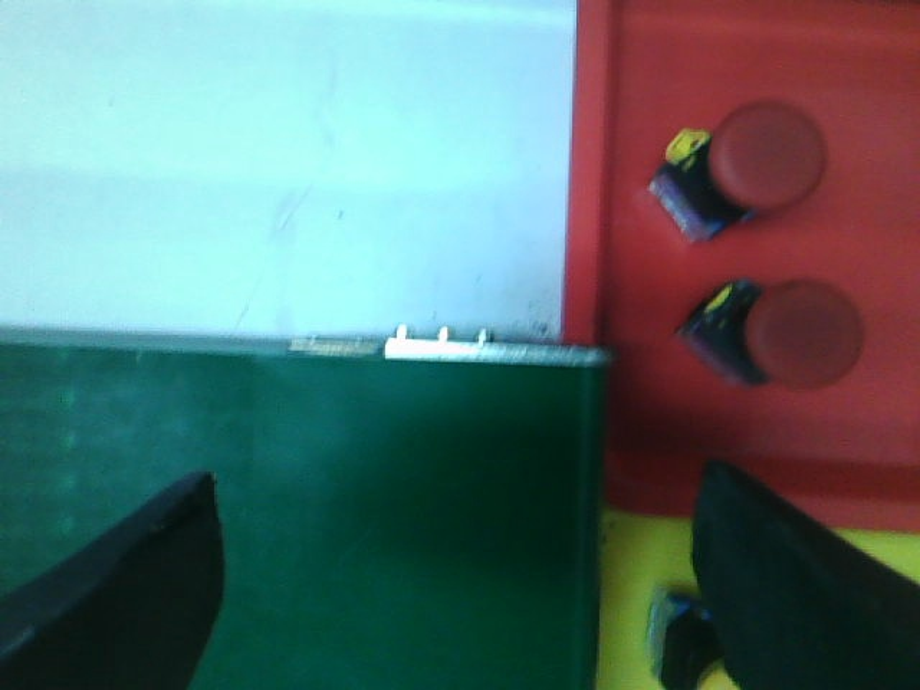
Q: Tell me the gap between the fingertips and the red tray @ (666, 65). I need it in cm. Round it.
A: 26 cm
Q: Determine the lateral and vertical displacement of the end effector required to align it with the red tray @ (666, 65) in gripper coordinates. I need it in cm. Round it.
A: right 9 cm; up 7 cm
